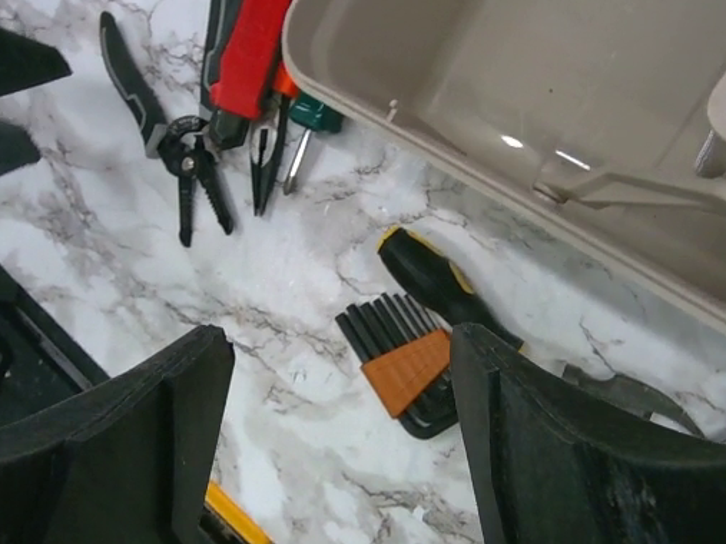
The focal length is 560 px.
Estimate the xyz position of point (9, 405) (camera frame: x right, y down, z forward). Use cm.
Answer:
(-25.5, 9.7, 40.3)

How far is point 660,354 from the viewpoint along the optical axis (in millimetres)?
244

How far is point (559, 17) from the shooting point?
0.26 m

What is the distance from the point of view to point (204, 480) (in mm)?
127

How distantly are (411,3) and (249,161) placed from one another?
134mm

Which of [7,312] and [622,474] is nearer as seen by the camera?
[622,474]

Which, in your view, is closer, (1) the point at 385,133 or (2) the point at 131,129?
(1) the point at 385,133

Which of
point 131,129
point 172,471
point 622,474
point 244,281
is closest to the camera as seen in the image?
point 622,474

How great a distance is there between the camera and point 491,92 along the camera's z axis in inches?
10.79

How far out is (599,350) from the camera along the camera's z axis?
254 mm

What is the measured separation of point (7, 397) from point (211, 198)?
0.23 meters

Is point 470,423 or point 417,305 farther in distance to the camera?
point 417,305

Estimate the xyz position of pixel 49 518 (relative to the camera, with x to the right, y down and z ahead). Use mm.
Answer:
(-37, 29, 66)

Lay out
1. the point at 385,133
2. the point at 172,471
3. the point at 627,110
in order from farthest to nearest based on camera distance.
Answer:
the point at 627,110 → the point at 385,133 → the point at 172,471

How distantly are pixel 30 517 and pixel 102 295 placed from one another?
338 mm

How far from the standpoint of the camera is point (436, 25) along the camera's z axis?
0.26 meters

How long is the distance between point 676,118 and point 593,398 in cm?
19.7

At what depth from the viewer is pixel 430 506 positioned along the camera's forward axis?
283 millimetres

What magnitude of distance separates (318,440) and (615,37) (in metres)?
0.25

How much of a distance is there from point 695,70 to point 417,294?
154 millimetres

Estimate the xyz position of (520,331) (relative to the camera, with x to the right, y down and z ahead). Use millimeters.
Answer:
(75, 28, 267)

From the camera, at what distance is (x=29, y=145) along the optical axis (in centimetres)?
20.4

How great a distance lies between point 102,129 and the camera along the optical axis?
374mm
